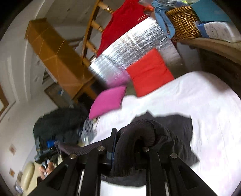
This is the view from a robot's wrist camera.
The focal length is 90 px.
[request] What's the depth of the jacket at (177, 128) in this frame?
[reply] Somewhere near 12.0 inches.
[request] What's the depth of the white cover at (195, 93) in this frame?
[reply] Somewhere near 14.9 inches.
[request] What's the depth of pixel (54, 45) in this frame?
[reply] Somewhere near 31.6 inches.
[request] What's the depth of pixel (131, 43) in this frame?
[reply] Somewhere near 30.0 inches.
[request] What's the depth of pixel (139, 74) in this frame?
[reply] Somewhere near 33.5 inches.
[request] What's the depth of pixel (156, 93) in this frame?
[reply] Somewhere near 25.8 inches.
